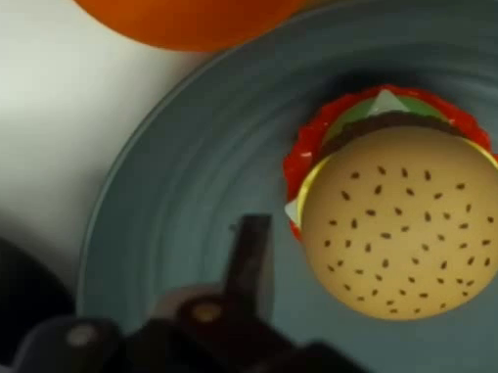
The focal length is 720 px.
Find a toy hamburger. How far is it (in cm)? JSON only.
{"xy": [397, 188], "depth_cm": 21.4}
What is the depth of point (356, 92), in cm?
26.9
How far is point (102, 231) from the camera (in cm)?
25.3
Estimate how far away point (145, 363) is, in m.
0.111
